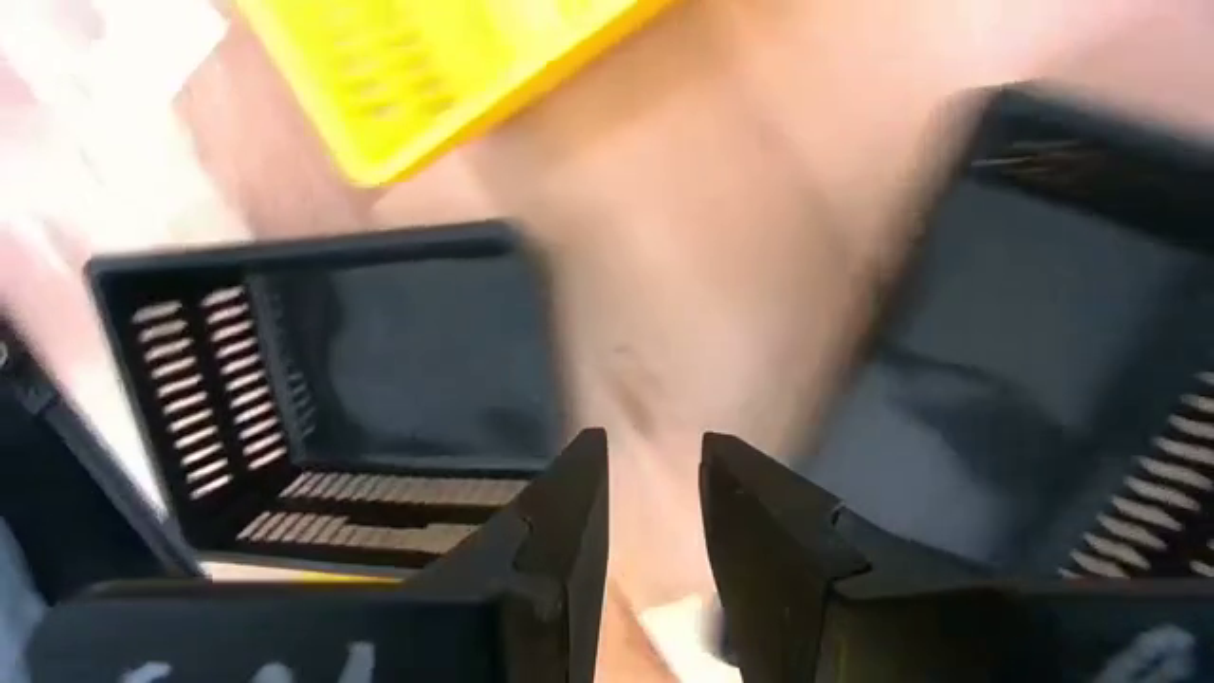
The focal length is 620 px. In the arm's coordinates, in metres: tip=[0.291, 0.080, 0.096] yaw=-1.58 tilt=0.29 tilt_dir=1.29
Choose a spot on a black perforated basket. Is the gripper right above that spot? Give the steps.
Black perforated basket: pixel (334, 361)
Going straight down, the gripper lands at: (724, 317)
Offset right in the picture ~ -0.154 m
Offset up in the picture ~ -0.027 m
Picture right, in the arm's axes = (cos(yaw), sin(yaw)) = (cos(-1.58), sin(-1.58)) = (-0.009, -1.000)
Picture up, in the arm's axes = (-sin(yaw), cos(yaw)) = (1.000, -0.009)
Move = offset right * picture right + offset up * picture up = -0.154 * (-0.009, -1.000) + (-0.027) * (1.000, -0.009) = (-0.026, 0.154) m
New position = tip + move = (0.291, 0.080) + (-0.026, 0.154) = (0.265, 0.234) m
Length of the move = sqrt((-0.026)**2 + 0.154**2) = 0.156 m
Lined up (within 0.02 m)? 0.156 >= 0.02, so no
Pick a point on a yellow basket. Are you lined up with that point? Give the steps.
Yellow basket: pixel (410, 73)
Going straight down, the gripper lands at: (724, 317)
Offset right in the picture ~ -0.100 m
Offset up in the picture ~ 0.076 m
Picture right, in the arm's axes = (cos(yaw), sin(yaw)) = (cos(-1.58), sin(-1.58)) = (-0.009, -1.000)
Picture up, in the arm's axes = (-sin(yaw), cos(yaw)) = (1.000, -0.009)
Move = offset right * picture right + offset up * picture up = -0.100 * (-0.009, -1.000) + 0.076 * (1.000, -0.009) = (0.077, 0.099) m
New position = tip + move = (0.291, 0.080) + (0.077, 0.099) = (0.368, 0.179) m
Length of the move = sqrt(0.077**2 + 0.099**2) = 0.125 m
Lined up (within 0.02 m)? 0.125 >= 0.02, so no
